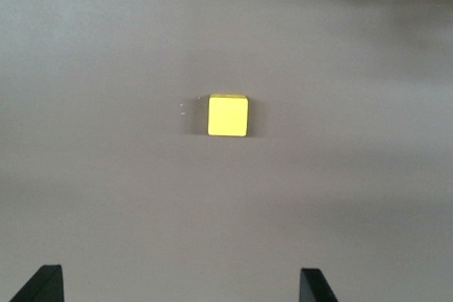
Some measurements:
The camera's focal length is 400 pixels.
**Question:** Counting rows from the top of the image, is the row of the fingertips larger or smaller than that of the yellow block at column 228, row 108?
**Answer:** larger

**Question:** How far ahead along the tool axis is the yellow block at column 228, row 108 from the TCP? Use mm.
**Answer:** 353

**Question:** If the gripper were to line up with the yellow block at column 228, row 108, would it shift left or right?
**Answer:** right

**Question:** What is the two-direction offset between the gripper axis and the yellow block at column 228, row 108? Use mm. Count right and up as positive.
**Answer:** [35, 48]

